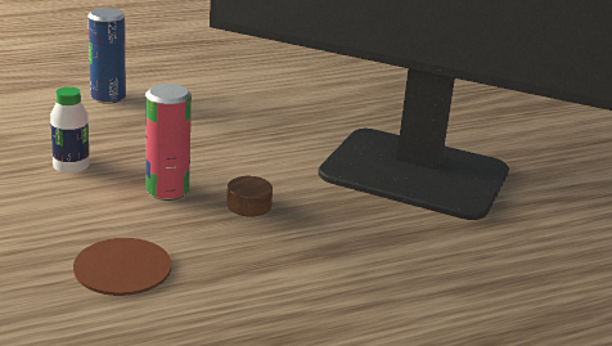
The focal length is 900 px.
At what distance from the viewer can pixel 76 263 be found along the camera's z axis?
37.17 inches

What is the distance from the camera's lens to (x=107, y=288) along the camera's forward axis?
2.981 ft

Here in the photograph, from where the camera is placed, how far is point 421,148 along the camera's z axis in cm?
118.2

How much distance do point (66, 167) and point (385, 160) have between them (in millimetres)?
415

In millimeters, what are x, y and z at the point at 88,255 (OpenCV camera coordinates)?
(-234, 89, 959)

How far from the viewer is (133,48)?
1535 millimetres

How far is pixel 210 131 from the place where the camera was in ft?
4.139

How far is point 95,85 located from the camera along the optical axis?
1.307 m

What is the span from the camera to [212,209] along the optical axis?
1.074m

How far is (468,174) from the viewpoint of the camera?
118.3cm

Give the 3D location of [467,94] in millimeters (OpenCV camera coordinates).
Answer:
(257, -126, 1453)

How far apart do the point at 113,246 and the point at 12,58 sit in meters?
0.612

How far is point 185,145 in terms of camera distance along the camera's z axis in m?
1.058

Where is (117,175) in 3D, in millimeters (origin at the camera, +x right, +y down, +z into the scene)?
(-239, 4, 1128)
